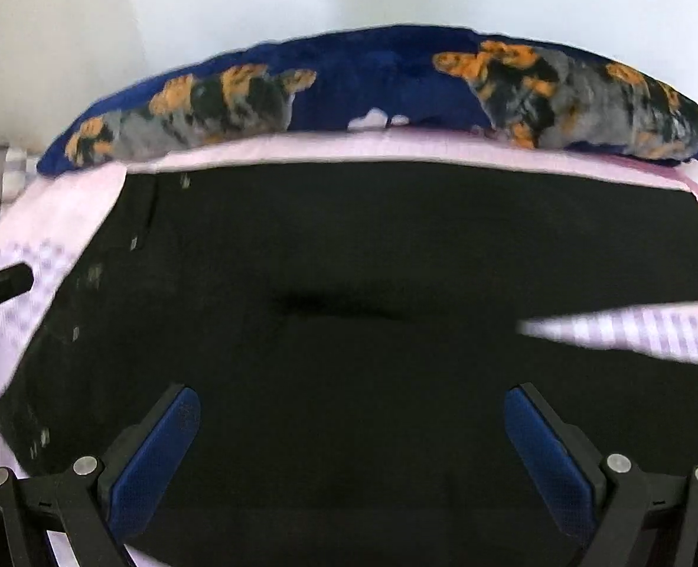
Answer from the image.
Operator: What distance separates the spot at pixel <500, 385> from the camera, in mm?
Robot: Roughly 216mm.
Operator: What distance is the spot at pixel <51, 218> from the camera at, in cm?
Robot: It's 38.6cm away.
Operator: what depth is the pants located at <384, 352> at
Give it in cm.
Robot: Roughly 23.8cm.
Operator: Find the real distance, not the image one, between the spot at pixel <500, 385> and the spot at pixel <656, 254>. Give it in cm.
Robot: Roughly 24.4cm.
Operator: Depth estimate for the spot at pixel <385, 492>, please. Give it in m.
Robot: Roughly 0.181m from the viewpoint.
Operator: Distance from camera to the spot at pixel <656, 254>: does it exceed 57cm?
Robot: Nope.
